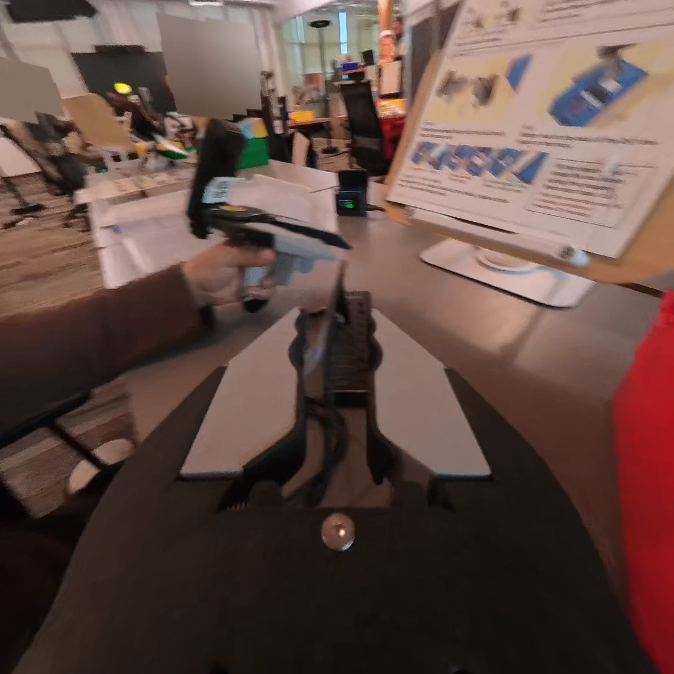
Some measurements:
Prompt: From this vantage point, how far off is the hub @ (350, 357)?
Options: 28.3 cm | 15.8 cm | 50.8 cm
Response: 28.3 cm

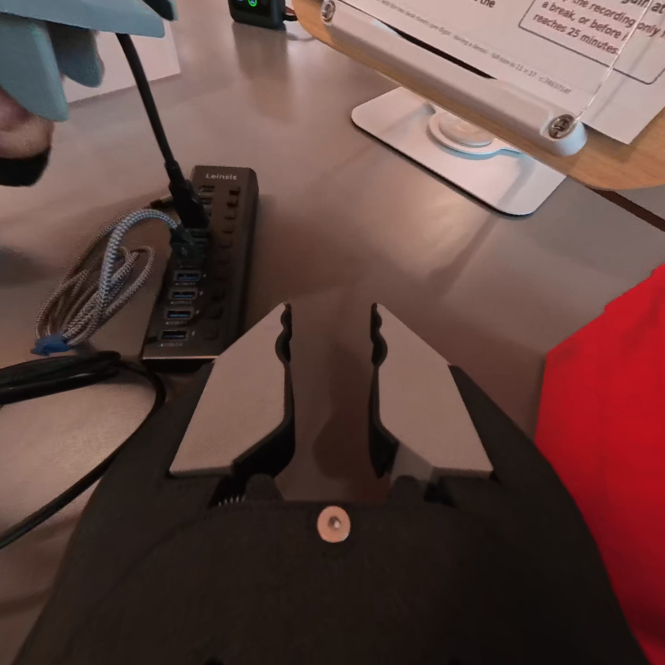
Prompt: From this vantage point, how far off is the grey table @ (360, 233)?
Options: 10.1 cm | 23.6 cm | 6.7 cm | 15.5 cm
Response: 23.6 cm

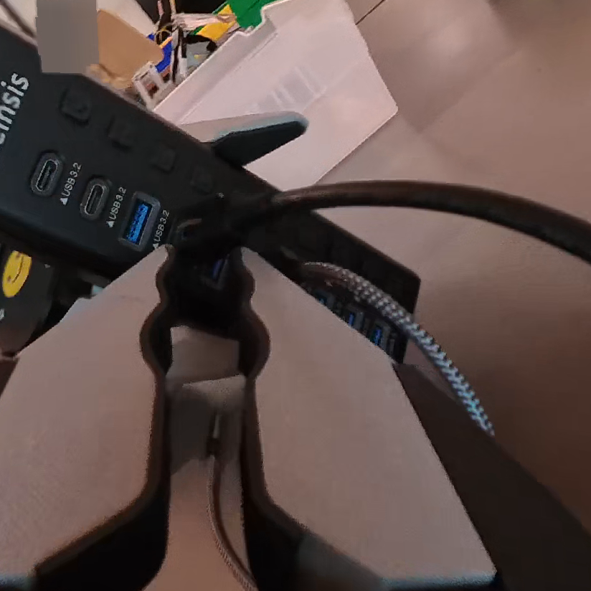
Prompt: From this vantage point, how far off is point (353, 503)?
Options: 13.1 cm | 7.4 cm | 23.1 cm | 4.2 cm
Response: 7.4 cm

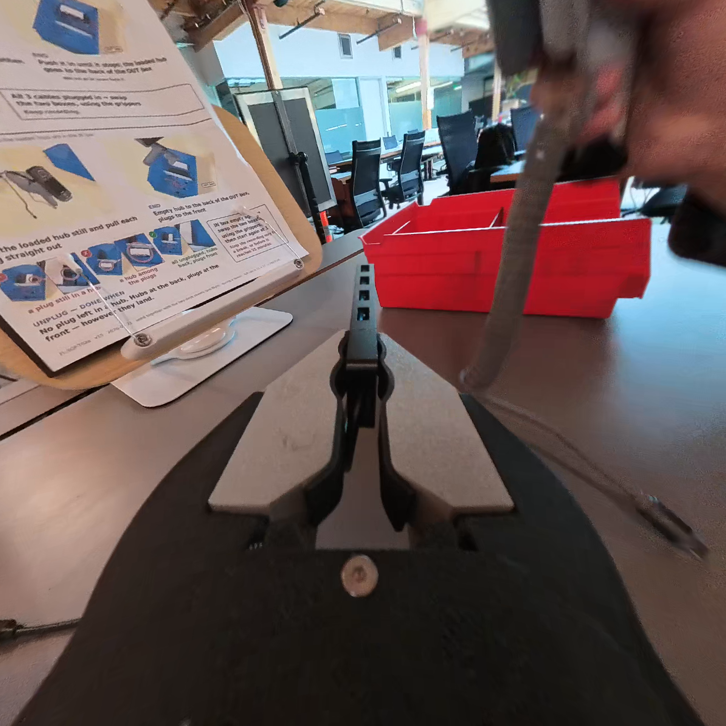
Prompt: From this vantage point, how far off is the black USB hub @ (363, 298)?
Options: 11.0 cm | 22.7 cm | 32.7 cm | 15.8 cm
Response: 15.8 cm

